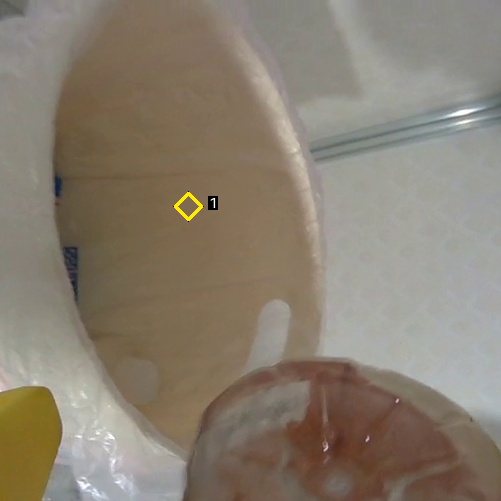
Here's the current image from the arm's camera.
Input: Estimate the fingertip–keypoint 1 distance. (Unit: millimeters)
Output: 336 millimeters
